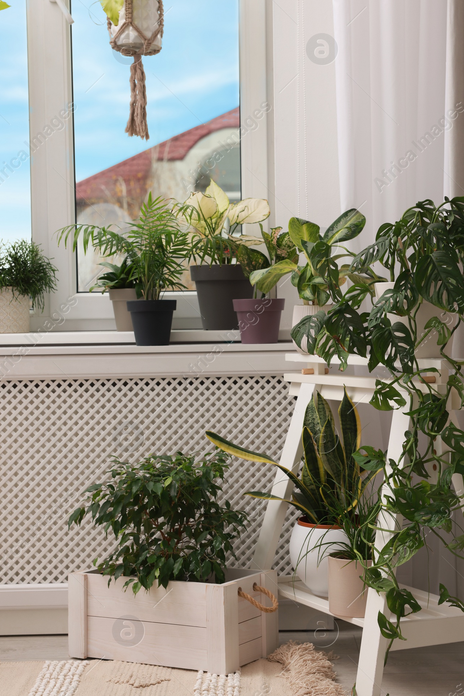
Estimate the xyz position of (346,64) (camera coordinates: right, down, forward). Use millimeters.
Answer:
(299, -738, 1786)

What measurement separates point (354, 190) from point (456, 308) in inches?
15.8

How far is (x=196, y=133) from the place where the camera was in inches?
84.4

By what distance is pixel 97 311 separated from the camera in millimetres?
2134

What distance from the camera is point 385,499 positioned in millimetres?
1380

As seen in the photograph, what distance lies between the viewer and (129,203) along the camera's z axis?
7.07 ft

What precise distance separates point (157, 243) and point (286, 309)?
16.6 inches

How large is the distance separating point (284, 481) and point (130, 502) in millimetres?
384

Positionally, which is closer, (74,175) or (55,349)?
(55,349)

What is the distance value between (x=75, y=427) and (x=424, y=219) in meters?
1.05

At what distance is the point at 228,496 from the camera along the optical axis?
1.83 m

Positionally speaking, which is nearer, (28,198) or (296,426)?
(296,426)

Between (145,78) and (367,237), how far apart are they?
0.87 m

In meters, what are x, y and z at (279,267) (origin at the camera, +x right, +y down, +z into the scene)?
(0.11, -0.19, 1.61)

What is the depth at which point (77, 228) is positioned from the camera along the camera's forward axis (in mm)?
2027

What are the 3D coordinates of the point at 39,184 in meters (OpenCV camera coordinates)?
(-0.60, -0.51, 2.13)

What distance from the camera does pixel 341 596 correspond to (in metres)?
1.49

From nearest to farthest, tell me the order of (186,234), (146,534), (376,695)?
(376,695)
(146,534)
(186,234)

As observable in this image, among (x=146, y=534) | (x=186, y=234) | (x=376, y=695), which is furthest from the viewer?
(x=186, y=234)

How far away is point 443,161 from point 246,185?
59 centimetres

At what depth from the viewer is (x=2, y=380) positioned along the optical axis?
5.95 feet

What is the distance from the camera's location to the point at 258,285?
1.62 meters

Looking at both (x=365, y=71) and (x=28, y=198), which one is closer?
(x=365, y=71)
